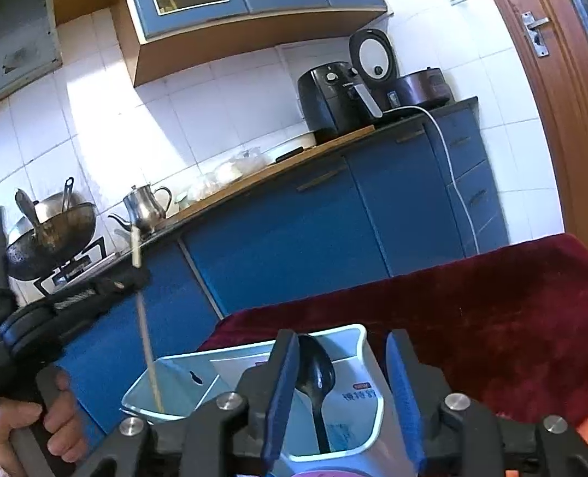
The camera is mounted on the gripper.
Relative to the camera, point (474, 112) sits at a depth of one hundred twenty centimetres.
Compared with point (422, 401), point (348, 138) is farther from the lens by seventy-eight centimetres.
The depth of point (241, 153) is one hundred twenty-four centimetres.
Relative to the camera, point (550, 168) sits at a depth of one hundred three centimetres.
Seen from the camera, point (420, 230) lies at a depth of one hundred one centimetres.
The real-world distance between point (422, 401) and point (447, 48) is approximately one hundred fifty-one centimetres.
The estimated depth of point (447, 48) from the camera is one hundred fifteen centimetres.
